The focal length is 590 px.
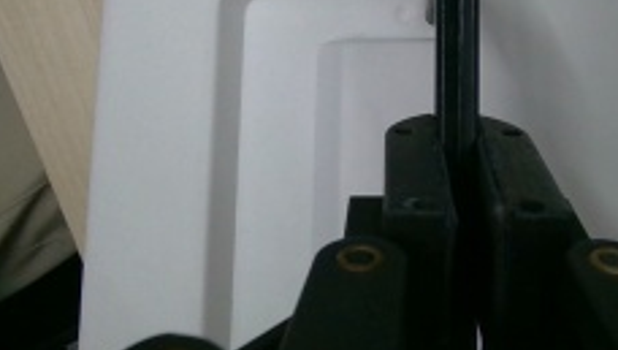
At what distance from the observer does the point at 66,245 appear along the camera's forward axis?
442 mm

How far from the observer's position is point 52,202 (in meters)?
0.411

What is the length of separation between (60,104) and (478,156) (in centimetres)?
26.6

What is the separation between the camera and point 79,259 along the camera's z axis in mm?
469

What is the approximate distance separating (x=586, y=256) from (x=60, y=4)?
0.307 meters

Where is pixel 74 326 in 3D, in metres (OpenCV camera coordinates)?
(-0.171, 0.111, 0.475)

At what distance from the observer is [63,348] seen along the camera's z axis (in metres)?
0.529

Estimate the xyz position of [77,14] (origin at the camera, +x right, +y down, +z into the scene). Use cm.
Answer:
(-11.6, -8.2, 31.1)

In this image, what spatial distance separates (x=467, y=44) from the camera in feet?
0.303

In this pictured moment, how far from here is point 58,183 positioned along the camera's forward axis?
0.308 m

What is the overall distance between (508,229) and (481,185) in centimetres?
1.5

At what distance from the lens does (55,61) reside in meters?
0.311

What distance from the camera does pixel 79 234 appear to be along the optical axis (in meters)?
0.302

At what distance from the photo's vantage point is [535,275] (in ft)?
0.241

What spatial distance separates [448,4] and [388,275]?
48 mm

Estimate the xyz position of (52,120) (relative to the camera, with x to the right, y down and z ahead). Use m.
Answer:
(-0.125, -0.028, 0.310)
